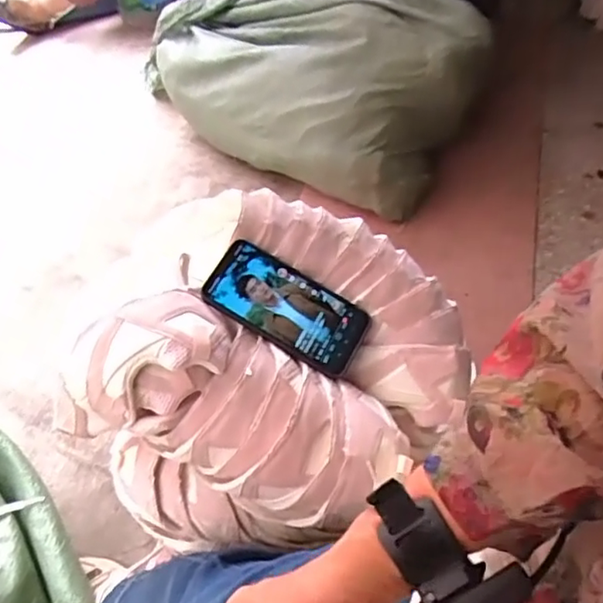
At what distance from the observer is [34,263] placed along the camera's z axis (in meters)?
1.213

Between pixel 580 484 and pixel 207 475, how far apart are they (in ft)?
1.195

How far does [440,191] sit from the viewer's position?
1249 mm

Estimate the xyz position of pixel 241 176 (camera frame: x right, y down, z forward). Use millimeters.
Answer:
(-141, -295, 1366)

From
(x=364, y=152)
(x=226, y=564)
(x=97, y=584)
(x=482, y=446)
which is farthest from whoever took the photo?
(x=364, y=152)

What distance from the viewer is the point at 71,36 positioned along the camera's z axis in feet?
6.170

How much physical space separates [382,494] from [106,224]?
1053 mm

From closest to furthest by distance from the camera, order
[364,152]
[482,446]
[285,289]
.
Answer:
[482,446] < [285,289] < [364,152]

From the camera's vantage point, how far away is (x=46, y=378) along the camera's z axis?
3.492 feet

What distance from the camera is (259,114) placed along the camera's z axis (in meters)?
1.184

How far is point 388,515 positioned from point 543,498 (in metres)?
0.083

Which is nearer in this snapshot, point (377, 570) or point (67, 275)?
point (377, 570)

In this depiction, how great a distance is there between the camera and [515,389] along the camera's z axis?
1.096 feet

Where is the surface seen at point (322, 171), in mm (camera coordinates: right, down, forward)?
(43, -264, 1165)

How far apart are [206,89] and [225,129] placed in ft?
0.315

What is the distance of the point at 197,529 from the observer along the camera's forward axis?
68.4 cm

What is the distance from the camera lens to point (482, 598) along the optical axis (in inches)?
12.90

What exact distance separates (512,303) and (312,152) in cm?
49.6

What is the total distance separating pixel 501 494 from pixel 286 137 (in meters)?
0.959

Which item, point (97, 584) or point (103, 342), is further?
point (97, 584)

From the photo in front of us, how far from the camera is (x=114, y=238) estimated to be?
1.242m

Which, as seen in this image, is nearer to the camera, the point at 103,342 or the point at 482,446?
the point at 482,446

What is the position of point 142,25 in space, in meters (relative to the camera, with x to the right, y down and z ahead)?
(-0.514, -0.892, 1.837)
